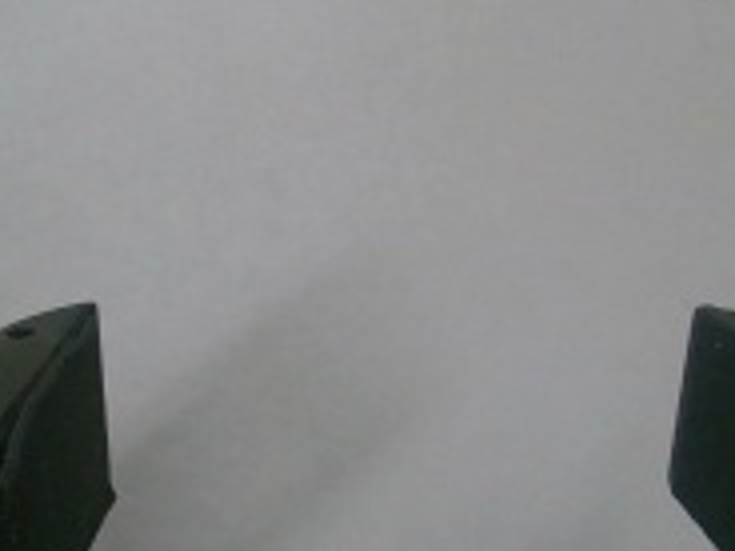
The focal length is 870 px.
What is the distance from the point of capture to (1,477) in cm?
6.8

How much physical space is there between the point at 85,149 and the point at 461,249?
0.073m

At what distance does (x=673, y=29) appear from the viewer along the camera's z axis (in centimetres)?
23.0

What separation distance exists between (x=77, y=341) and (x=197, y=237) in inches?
2.59

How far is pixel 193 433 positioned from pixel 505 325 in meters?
0.065

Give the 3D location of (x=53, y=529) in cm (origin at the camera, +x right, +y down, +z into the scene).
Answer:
(-3.0, 2.4, 8.0)

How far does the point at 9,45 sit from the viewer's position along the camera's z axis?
0.510ft

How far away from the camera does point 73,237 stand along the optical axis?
14.4 cm

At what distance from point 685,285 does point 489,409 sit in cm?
6.0

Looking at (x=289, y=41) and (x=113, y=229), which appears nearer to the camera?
(x=113, y=229)

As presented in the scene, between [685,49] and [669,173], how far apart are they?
42 millimetres

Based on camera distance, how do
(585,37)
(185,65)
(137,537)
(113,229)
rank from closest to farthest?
1. (137,537)
2. (113,229)
3. (185,65)
4. (585,37)

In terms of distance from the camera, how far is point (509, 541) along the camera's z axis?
0.149m

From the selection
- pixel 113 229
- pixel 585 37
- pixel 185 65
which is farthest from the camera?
pixel 585 37

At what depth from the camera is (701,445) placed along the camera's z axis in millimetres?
99

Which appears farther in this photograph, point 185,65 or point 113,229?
point 185,65

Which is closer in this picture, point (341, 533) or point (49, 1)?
point (341, 533)

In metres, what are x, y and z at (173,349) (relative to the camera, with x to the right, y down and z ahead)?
(-0.032, 0.012, 0.142)

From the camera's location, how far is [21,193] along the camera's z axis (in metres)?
0.144

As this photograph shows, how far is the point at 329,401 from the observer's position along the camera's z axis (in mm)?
148

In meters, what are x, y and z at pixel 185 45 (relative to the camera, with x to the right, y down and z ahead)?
(-0.036, -0.044, 0.170)

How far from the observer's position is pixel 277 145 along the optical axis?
0.550ft
